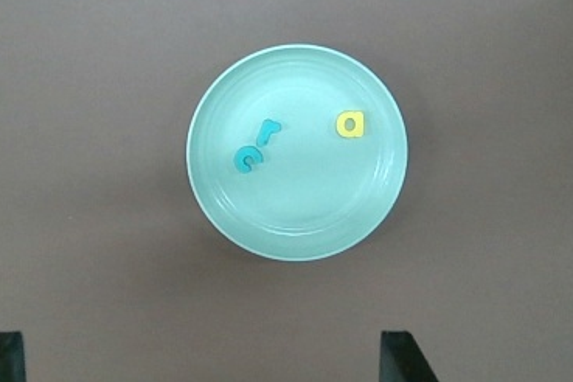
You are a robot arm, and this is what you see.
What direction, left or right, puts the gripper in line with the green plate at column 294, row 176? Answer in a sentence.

Horizontally, the green plate is offset from the gripper to the right.

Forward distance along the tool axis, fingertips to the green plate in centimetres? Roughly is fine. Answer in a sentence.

Measured along the approach axis, the fingertips are short of the green plate by 40 cm.

